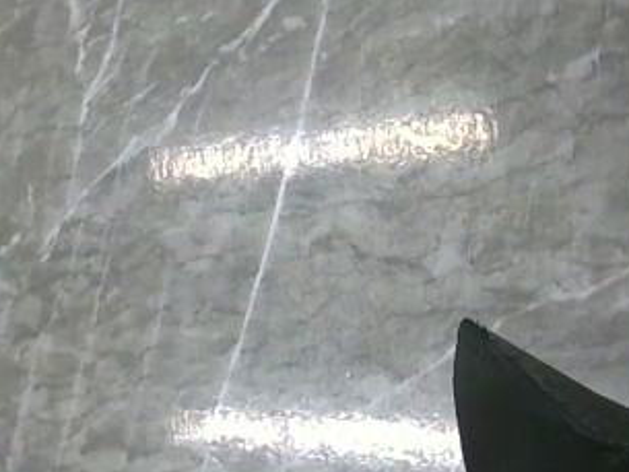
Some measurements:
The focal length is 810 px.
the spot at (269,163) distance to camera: 318 millimetres
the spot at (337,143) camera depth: 305 millimetres
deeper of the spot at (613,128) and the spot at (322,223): the spot at (322,223)
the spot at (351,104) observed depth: 302 millimetres
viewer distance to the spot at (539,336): 279 millimetres
